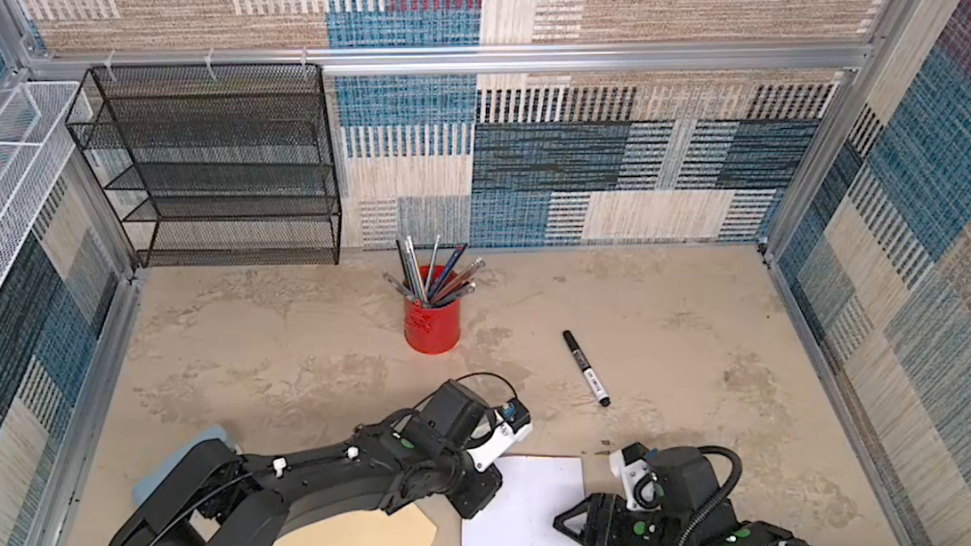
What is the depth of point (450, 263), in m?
1.04
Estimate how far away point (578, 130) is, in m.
1.09
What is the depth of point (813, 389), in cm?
105.0
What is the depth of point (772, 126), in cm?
108.2
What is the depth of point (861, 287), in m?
1.03
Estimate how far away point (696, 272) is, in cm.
120.2
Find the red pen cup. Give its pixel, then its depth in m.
(431, 327), 1.036 m
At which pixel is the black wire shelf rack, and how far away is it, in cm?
(198, 164), 110.5 cm
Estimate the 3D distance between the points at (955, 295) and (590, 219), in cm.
54.9
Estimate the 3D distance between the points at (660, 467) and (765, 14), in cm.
65.4
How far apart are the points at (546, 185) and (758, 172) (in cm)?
36.2
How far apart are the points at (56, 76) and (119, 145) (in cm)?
14.1
